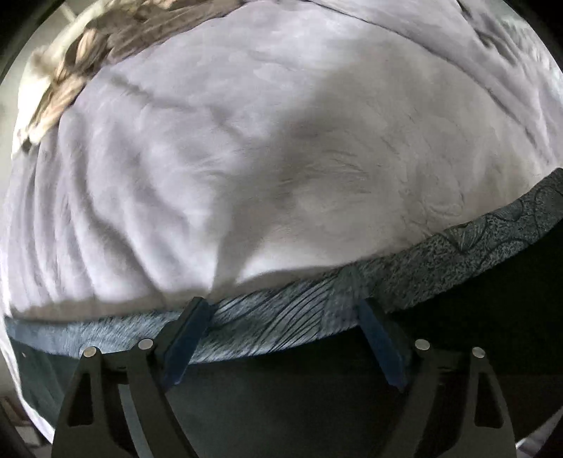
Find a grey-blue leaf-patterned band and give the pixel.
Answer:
(474, 246)

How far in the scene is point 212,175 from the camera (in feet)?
0.422

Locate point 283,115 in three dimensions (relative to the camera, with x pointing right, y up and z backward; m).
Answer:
(0.001, 0.083, -0.129)

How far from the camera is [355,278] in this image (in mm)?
127

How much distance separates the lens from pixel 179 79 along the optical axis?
0.132 meters

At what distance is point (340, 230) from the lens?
0.420 feet

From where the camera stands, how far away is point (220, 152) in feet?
0.418

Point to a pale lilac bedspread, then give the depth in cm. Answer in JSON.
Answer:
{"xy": [246, 158], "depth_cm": 12.8}

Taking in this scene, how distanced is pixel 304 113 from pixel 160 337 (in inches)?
6.23

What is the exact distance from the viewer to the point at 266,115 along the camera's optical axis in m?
0.130

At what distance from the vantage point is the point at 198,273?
12.9 centimetres

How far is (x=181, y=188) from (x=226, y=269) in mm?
61

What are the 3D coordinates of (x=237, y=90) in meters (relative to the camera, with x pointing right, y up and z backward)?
(-0.033, 0.109, -0.130)

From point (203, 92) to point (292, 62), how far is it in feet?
0.238

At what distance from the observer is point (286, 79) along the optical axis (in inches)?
5.05

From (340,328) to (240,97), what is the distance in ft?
0.566
